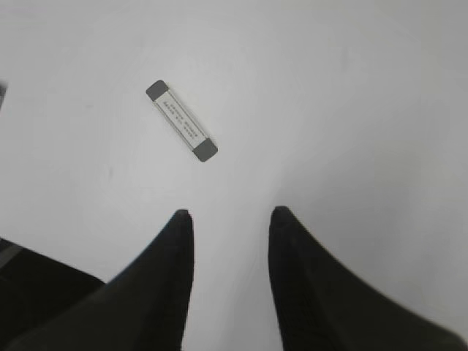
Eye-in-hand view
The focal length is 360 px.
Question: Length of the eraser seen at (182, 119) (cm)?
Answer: 6.3 cm

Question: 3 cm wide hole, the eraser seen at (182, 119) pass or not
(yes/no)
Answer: yes

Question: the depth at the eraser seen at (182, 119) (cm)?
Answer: 24.2 cm

